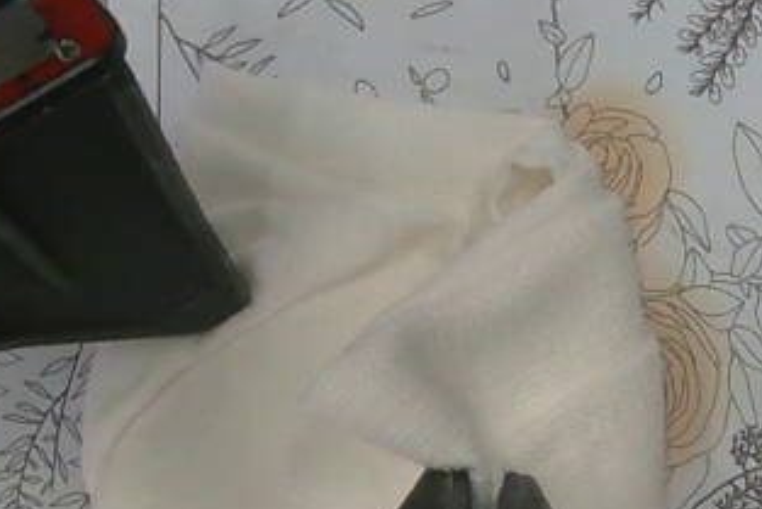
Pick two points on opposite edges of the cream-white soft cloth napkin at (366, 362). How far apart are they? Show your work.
True size ≈ 10.8 cm
Edge pixels: (98, 362), (658, 362)
Apparent size = 658 − 98 = 560 px
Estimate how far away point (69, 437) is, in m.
0.191
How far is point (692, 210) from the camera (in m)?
0.187
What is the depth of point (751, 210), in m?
0.187
